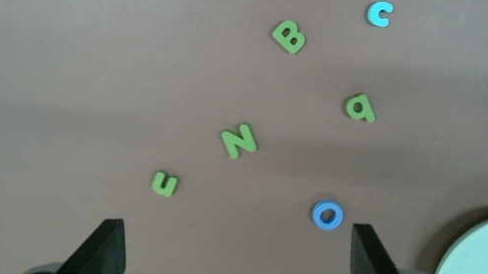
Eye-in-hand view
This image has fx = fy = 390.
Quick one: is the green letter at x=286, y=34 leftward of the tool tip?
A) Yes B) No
B
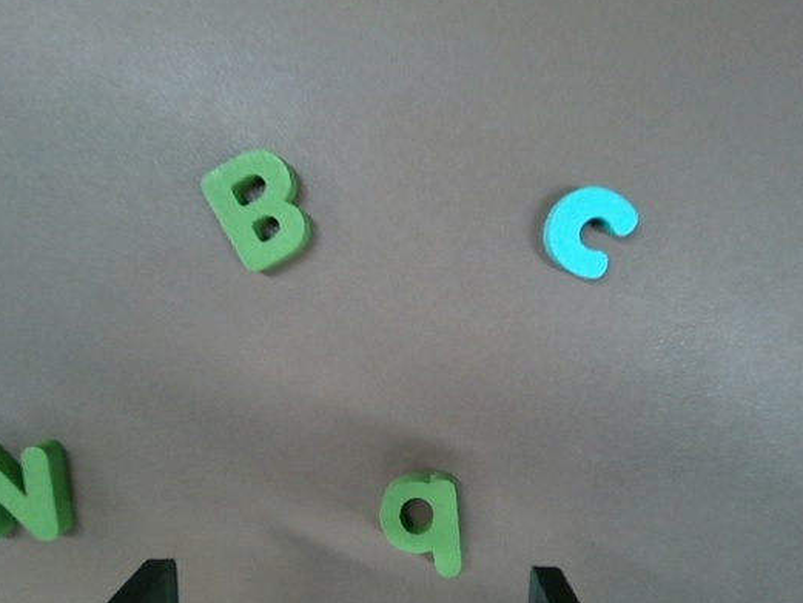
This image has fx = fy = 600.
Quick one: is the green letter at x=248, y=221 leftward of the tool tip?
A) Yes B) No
A
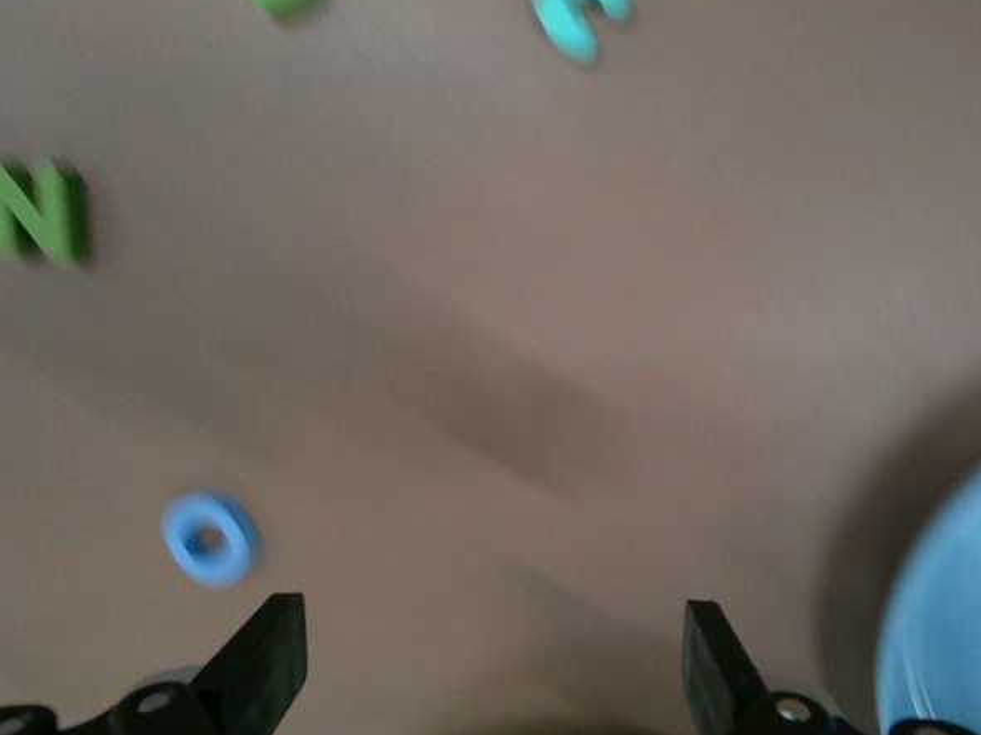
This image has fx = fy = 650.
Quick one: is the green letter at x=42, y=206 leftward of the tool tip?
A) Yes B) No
A
